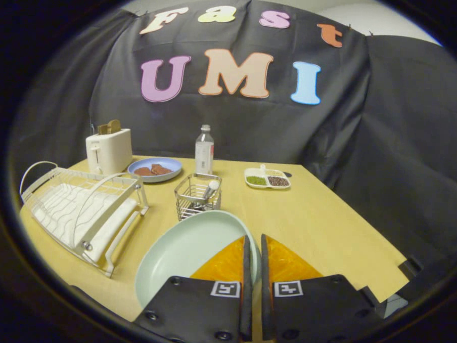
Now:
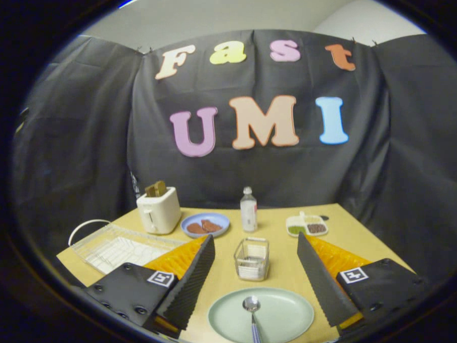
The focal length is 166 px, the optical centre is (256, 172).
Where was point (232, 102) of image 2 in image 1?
[207, 52]
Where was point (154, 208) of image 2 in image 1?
[102, 145]
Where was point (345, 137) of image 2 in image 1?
[317, 100]
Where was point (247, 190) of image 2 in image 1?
[205, 127]
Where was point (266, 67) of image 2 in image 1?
[252, 28]
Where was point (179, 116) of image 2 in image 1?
[151, 63]
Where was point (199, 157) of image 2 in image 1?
[162, 103]
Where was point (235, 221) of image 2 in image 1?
[188, 167]
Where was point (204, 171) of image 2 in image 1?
[165, 118]
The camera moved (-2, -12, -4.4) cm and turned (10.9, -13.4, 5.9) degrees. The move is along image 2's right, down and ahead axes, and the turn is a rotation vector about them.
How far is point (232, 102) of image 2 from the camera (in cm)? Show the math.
Same point in image 1: (207, 52)
Lens distortion: too large to triangulate
Estimated depth ≈ 83.1 cm
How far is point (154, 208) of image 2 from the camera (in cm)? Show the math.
Same point in image 1: (102, 145)
Lens distortion: too large to triangulate
Estimated depth ≈ 52.4 cm
